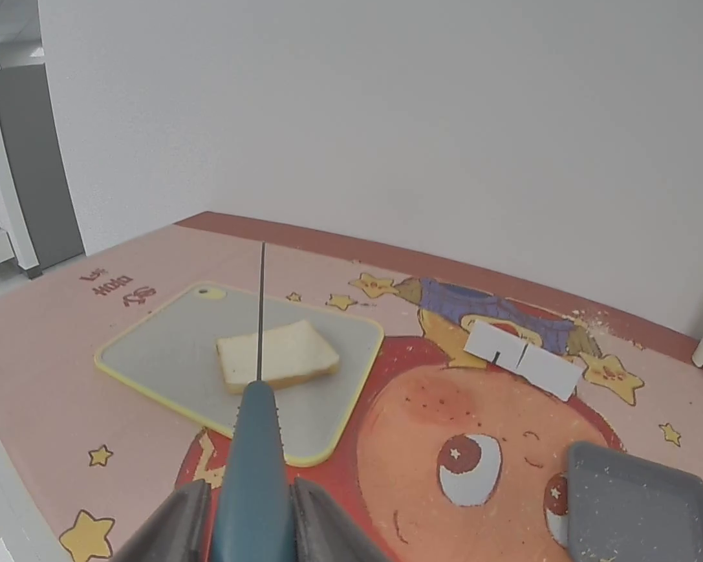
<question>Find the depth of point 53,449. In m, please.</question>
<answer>Approx. 0.168 meters</answer>
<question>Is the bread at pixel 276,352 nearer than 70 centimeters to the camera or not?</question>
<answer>Yes</answer>
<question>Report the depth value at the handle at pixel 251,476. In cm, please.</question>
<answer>Approx. 7.4 centimeters</answer>
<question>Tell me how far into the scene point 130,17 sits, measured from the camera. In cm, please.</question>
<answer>Approx. 60.1 centimeters</answer>
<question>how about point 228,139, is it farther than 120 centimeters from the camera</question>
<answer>No</answer>
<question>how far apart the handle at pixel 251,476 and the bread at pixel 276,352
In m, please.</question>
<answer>Approx. 0.224 meters</answer>
